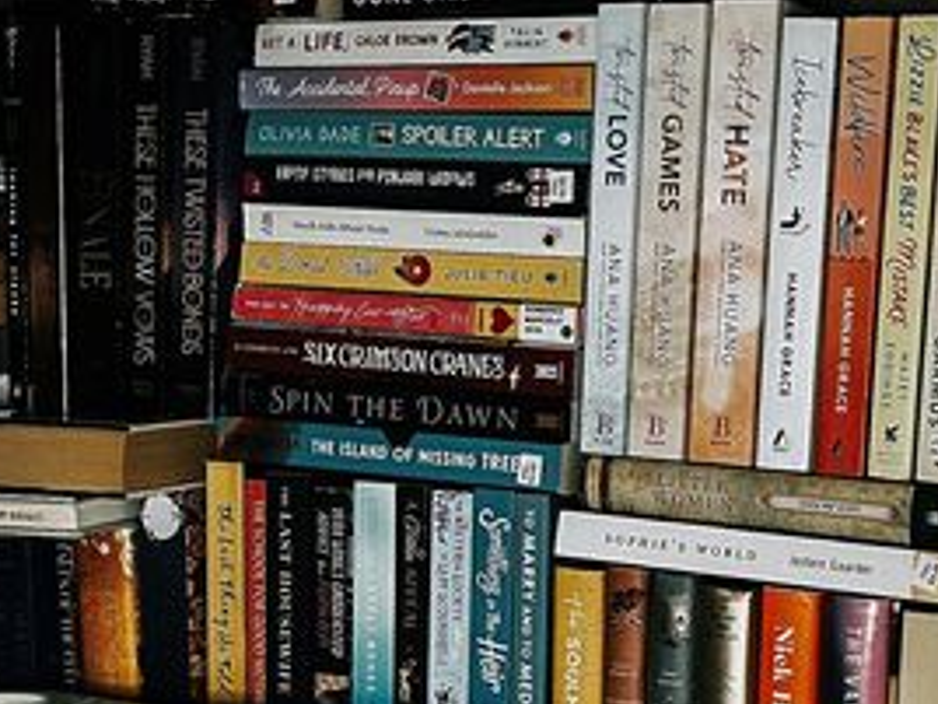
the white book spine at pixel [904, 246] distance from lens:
112.5 cm.
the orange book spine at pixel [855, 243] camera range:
113.3 cm.
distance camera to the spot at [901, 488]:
112.8 cm.
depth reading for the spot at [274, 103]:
125.6 cm.
